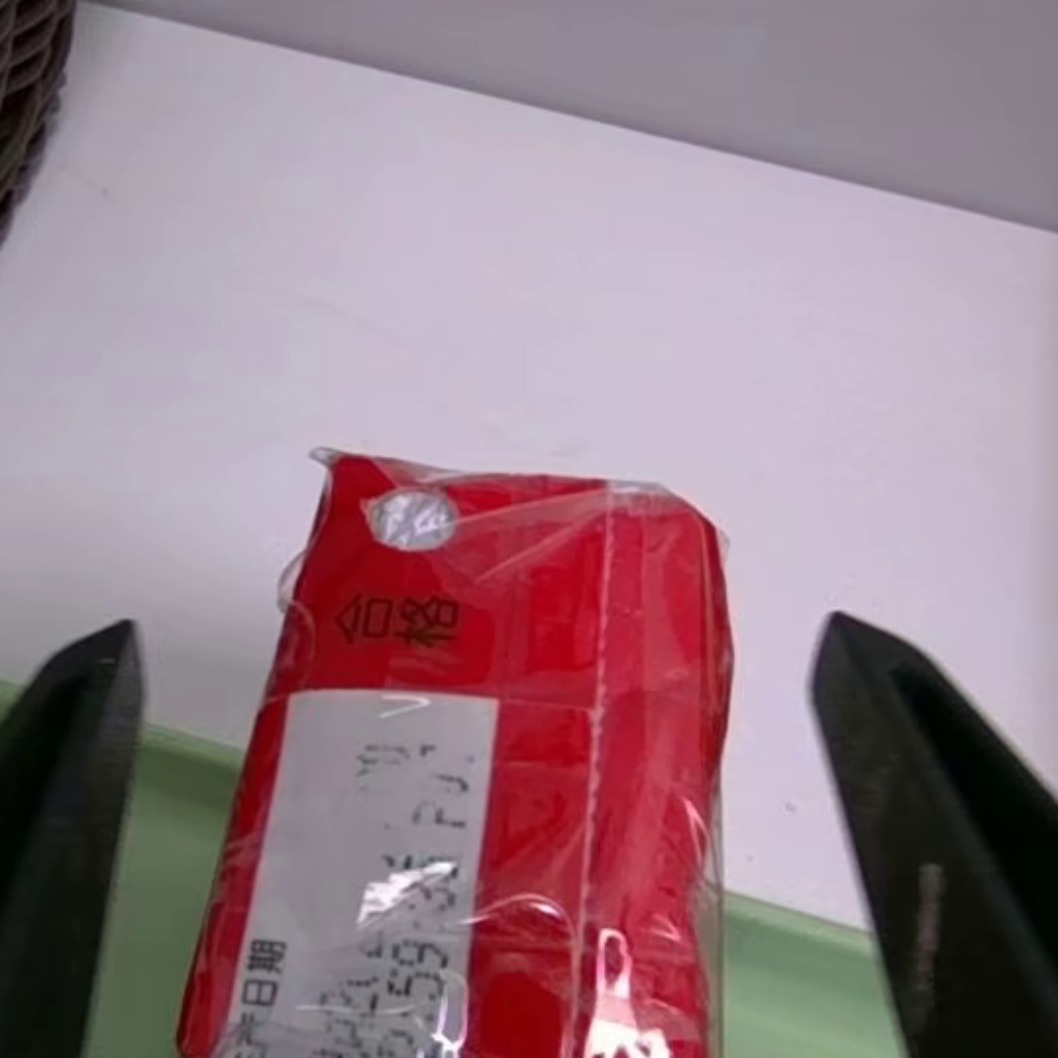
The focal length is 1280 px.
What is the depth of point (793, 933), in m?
0.167
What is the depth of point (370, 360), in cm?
22.6
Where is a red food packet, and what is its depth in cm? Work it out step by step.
Position in the image: (454, 984)
Edges: (220, 864), (716, 914)
Span in the image = sqrt((716 - 220)^2 + (914 - 864)^2) = 499 px
Physical span: about 3.0 cm
Distance = focal length * physical span / span in the image = 1280 * 3.0 / 499 = 7.7 cm
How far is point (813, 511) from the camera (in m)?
0.215
